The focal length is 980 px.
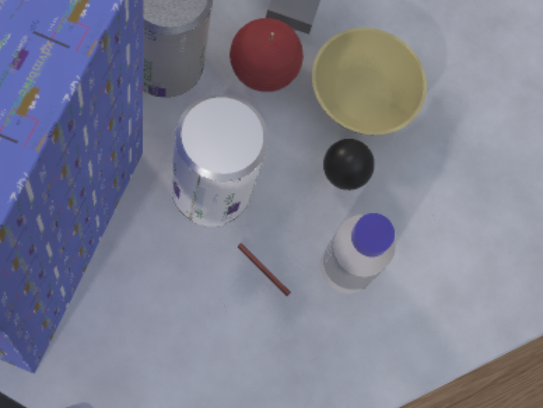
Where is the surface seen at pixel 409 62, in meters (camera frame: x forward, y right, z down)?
(0.839, 0.120, -0.123)

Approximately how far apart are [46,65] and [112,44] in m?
0.048

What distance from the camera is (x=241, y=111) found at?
699 mm

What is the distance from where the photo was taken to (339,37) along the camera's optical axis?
83.1 centimetres

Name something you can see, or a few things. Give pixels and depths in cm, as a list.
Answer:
- can (174,25): 71.3 cm
- bowl (368,82): 85.1 cm
- bottle (358,253): 71.7 cm

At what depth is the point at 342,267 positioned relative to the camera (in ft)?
2.426

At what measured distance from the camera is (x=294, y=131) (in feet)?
2.731

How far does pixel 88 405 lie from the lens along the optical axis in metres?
0.549

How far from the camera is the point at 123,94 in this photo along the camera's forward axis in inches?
24.70

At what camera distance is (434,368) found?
0.785 m

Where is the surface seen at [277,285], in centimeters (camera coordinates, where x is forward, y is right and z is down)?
(78.6, 0.5, 6.5)

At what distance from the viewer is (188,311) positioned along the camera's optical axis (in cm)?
77.4
